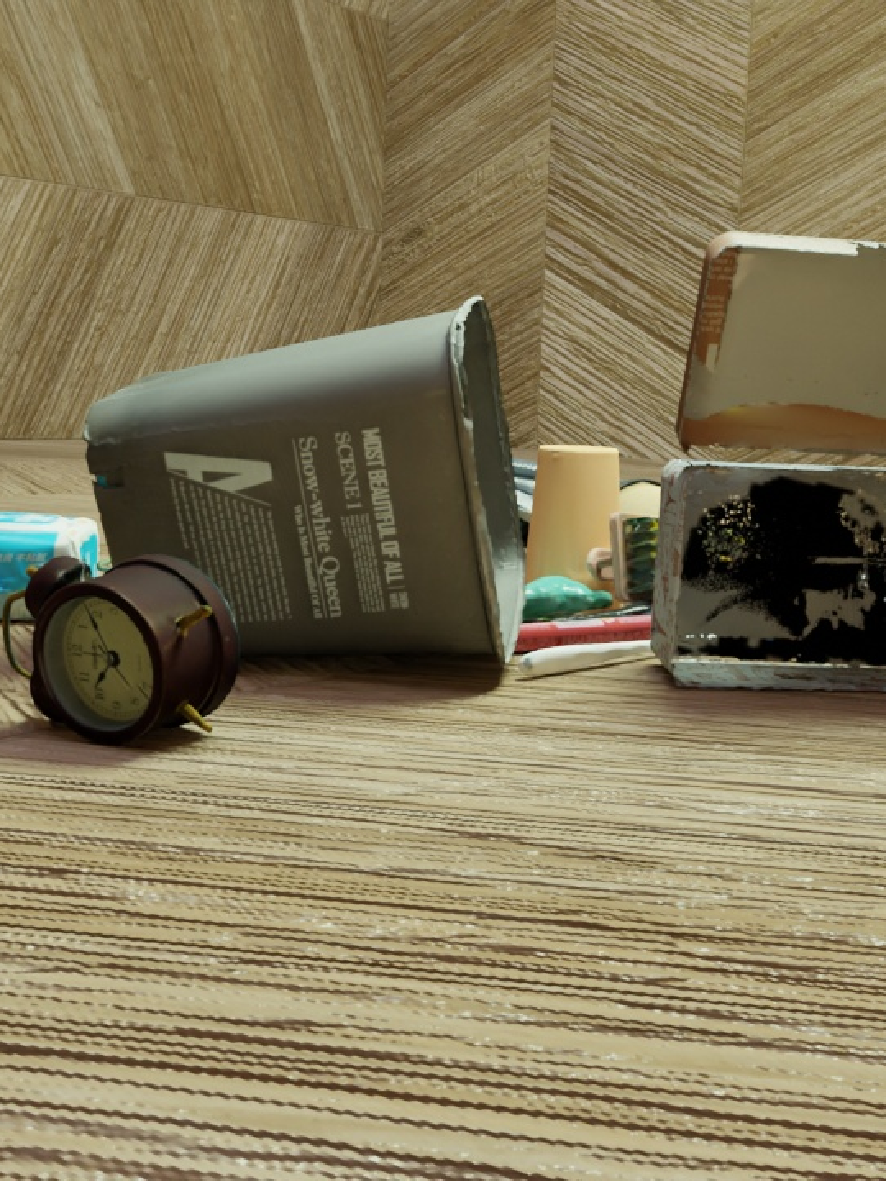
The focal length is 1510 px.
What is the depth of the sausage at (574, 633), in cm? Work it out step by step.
Edges: (517, 639), (651, 624)
True size across the view ≈ 8.6 cm
Size in pixels = √((651 - 517)² + (639 - 624)²) = 135 px
Distance from the camera = focal length · true size / size in pixels = 1510 · 8.6 / 135 = 96.2 cm
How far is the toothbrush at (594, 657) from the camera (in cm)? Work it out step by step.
Edges: (516, 667), (651, 644)
True size across the view ≈ 8.4 cm
Size in pixels = √((651 - 516)² + (667 - 644)²) = 137 px
Distance from the camera = focal length · true size / size in pixels = 1510 · 8.4 / 137 = 92.6 cm
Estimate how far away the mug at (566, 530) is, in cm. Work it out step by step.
Edges: (544, 445), (527, 617)
True size across the view ≈ 12.8 cm
Size in pixels = √((544 - 527)² + (617 - 445)²) = 173 px
Distance from the camera = focal length · true size / size in pixels = 1510 · 12.8 / 173 = 111.7 cm
